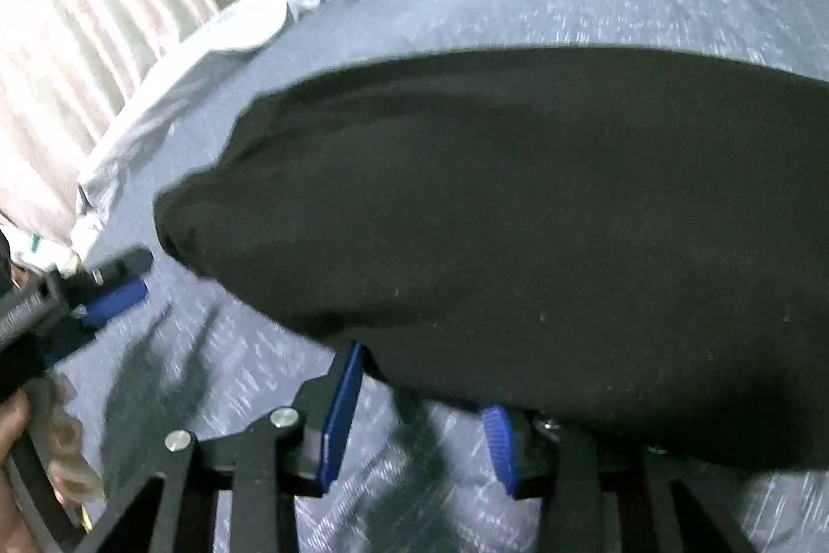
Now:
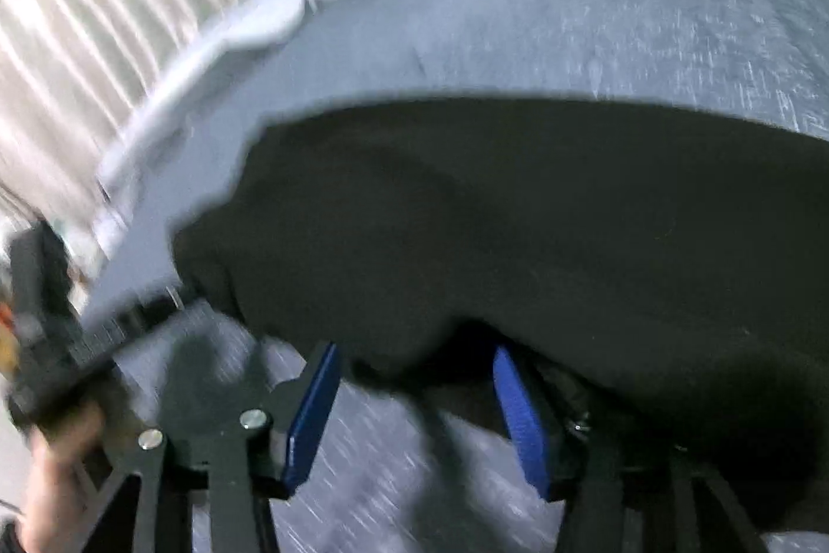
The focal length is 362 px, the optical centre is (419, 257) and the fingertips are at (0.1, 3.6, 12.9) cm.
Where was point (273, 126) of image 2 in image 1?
[265, 97]
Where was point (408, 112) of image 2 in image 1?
[408, 70]
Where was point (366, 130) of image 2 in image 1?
[365, 90]
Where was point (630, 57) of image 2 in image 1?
[613, 27]
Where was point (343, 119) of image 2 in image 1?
[342, 80]
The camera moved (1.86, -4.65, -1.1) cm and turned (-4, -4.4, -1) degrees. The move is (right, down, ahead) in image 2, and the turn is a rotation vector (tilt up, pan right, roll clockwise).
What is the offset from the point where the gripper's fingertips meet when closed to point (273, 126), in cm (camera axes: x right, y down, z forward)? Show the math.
In image 1: (265, 97)
Lens distortion: too large to triangulate
Estimated depth ~ 29.1 cm
Right of the camera ~ -13.1 cm
Down from the camera ~ -11.7 cm
Offset = (right, down, depth) - fingertips = (-13.1, -11.7, 29.1) - (0.1, 3.6, 12.9) = (-13.2, -15.3, 16.2) cm
Between the fingers? no
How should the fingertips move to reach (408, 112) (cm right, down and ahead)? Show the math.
In image 1: (408, 70)
Lens distortion: too large to triangulate
Estimated depth ~ 21.3 cm
Right of the camera ~ -0.7 cm
Down from the camera ~ -9.0 cm
Offset = (right, down, depth) - fingertips = (-0.7, -9.0, 21.3) - (0.1, 3.6, 12.9) = (-0.8, -12.6, 8.4) cm
Between the fingers? no
